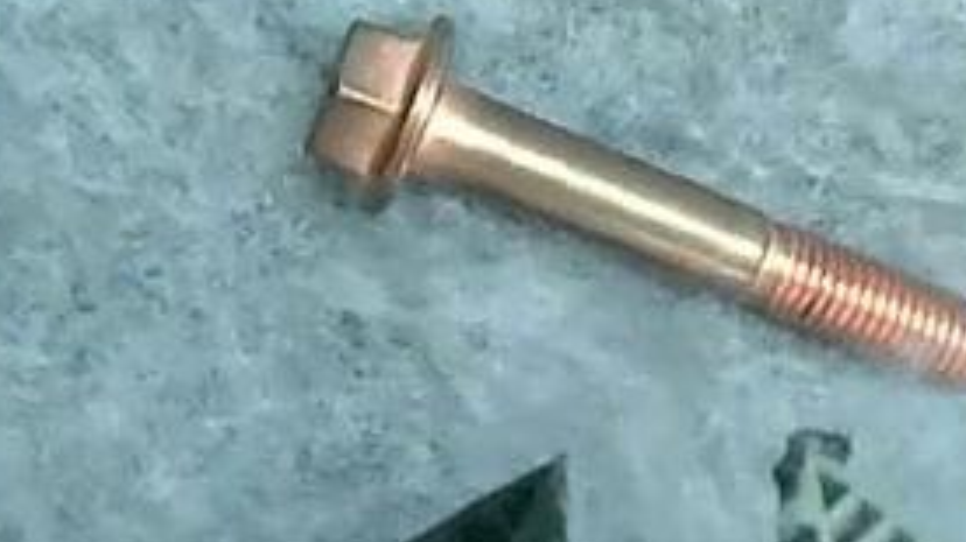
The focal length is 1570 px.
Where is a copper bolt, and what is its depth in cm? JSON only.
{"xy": [400, 120], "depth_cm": 14.7}
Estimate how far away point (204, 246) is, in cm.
16.5
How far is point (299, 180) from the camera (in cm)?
16.2
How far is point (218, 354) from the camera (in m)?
0.169
